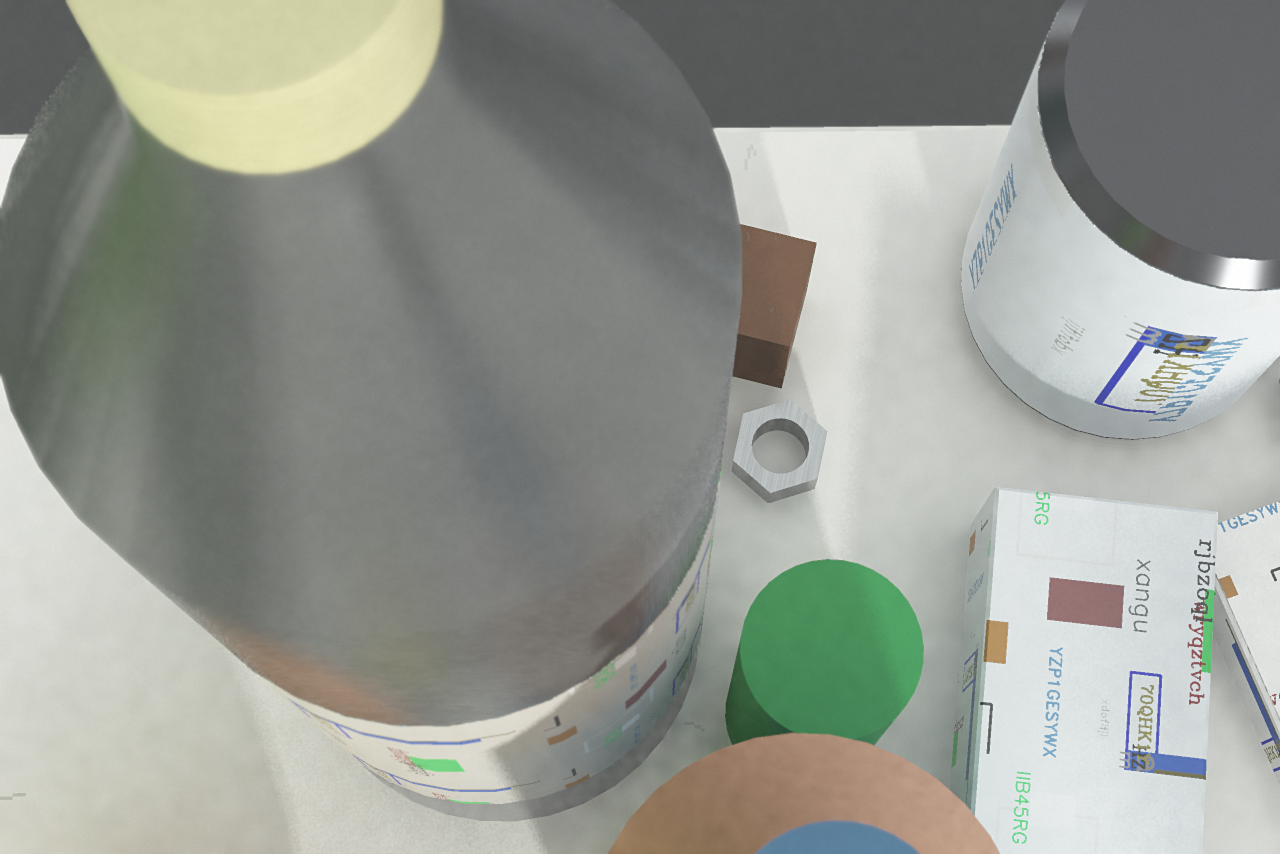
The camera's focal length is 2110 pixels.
### I want to know how far the nut @ (791, 424) is from the cylinder @ (825, 655). Reply in plain English.
10.1 cm or so.

### Measure the straight-line distance from the spot at (507, 279) to the spot at (275, 487). Reply in plain English.
roughly 3.4 cm

### Camera-to-cylinder @ (825, 655) range? Reply in plain English.
About 38.2 cm from the camera.

### Is the spot at (140, 141) farther from the camera than the spot at (1081, 538), or is it the other way around? Reply in plain English.
The spot at (1081, 538), it's more distant.

### How far back is the spot at (999, 140) relative to the spot at (599, 368), as seen by the camera? Reply in plain English.
Around 27.8 cm, I think.

### How much more distant from the viewpoint is the nut @ (791, 424) than the spot at (507, 279)? Reply in plain English.
Approximately 26.7 cm.

### Need depth of the spot at (275, 487) from the camera. Reply in plain English.
Roughly 21.7 cm from the viewpoint.

### Tell me if the spot at (741, 358) is nearer to the camera than 60 cm.
yes

